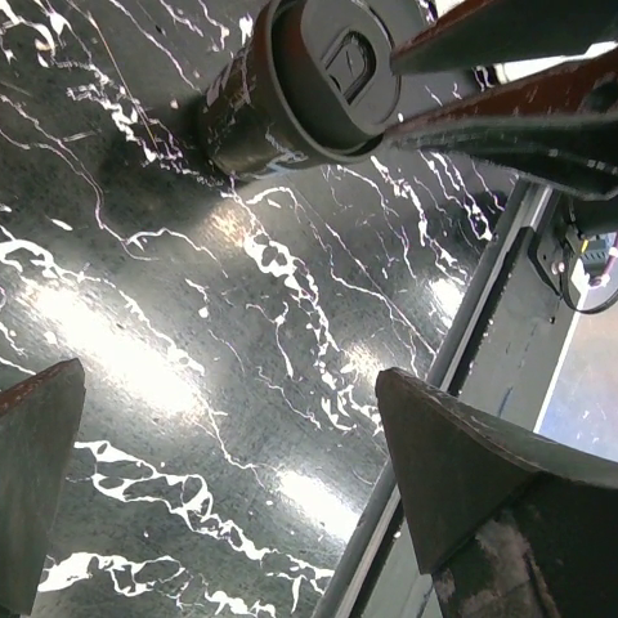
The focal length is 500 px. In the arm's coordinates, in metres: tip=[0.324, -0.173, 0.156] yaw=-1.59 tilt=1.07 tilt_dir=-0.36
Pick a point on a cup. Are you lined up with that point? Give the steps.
Cup: pixel (277, 90)
Where the gripper would land, going straight down: (96, 370)
Gap right in the picture ≈ 0.044 m
Gap up in the picture ≈ 0.123 m
Picture right, in the arm's axes = (cos(yaw), sin(yaw)) = (cos(-1.59), sin(-1.59)) = (-0.019, -1.000)
Picture up, in the arm's axes = (-sin(yaw), cos(yaw)) = (1.000, -0.019)
Move = gap right × picture right + gap up × picture up = 0.044 × (-0.019, -1.000) + 0.123 × (1.000, -0.019) = (0.122, -0.046) m
Goal = tip + move = (0.324, -0.173) + (0.122, -0.046) = (0.446, -0.219) m
Length of the move = √(0.122² + (-0.046)²) = 0.130 m
Lined up (within 0.02 m)? 0.130 ≥ 0.02, so no
